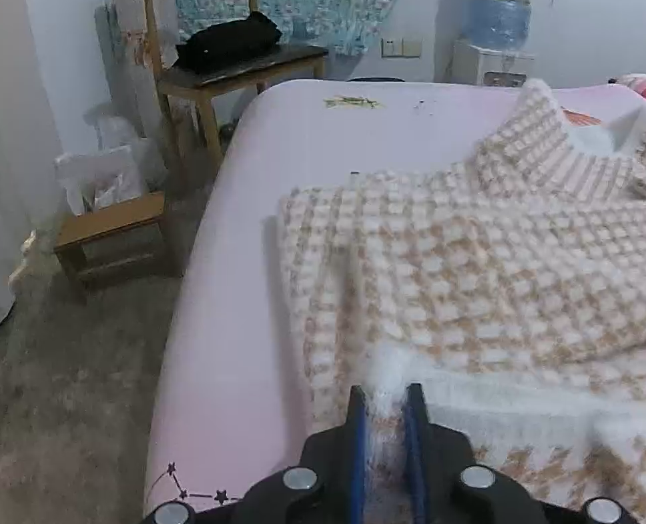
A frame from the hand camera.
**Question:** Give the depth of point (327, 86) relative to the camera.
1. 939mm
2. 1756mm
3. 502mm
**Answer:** 3

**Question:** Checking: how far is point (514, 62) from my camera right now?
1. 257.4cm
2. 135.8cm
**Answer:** 2

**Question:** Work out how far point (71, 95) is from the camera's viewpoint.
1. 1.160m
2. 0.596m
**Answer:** 1

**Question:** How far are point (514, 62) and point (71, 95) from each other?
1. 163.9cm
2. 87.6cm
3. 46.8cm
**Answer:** 1

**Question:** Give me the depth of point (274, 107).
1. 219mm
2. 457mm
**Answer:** 2

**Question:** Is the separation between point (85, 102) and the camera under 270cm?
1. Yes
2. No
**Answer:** 1

